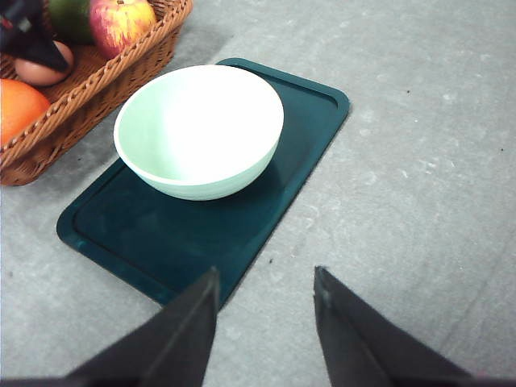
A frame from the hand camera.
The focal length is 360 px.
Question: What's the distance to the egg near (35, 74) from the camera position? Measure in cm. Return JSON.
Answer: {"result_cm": 37.7}

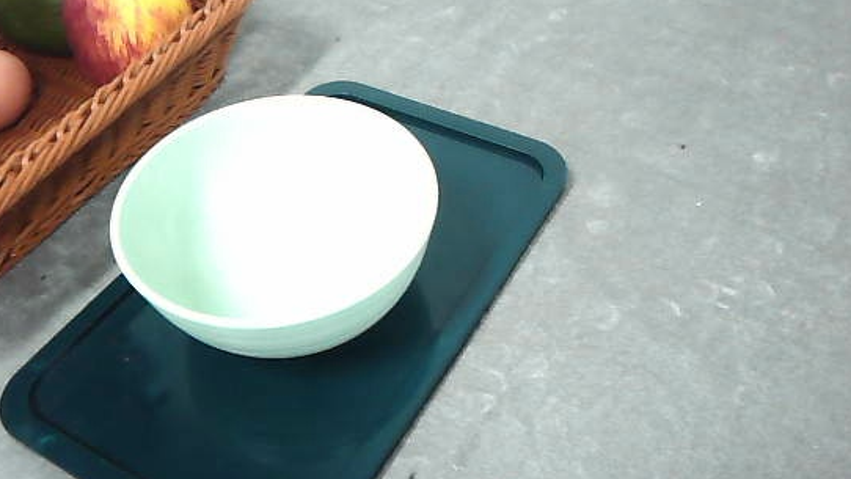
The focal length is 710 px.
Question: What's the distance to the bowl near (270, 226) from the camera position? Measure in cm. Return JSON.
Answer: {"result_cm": 34.1}

